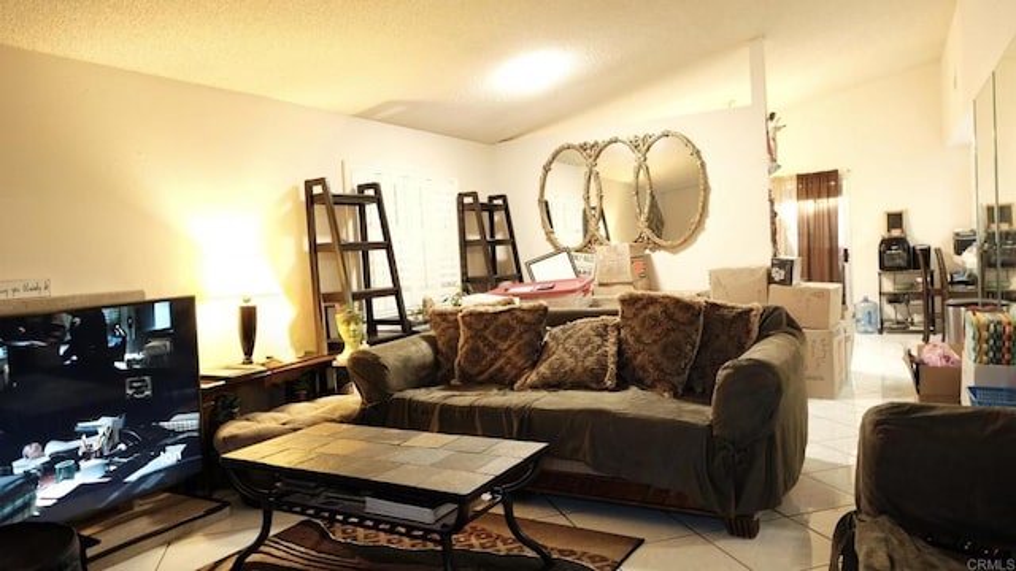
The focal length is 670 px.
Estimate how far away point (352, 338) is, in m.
3.891
